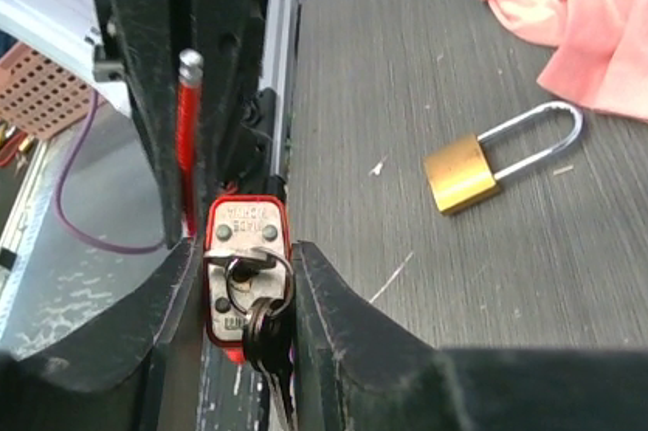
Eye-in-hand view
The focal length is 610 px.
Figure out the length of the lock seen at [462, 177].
The real-world length of the lock seen at [462, 177] comes to approximately 11.4 centimetres.
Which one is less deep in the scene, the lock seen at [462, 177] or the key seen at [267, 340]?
Of the lock seen at [462, 177] and the key seen at [267, 340], the lower depth value goes to the key.
